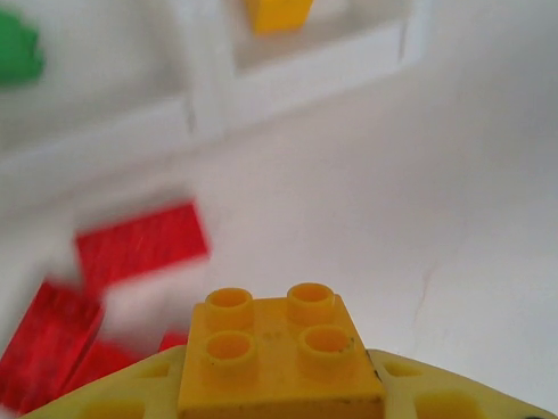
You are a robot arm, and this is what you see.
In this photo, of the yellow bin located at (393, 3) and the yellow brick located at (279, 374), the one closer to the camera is the yellow brick.
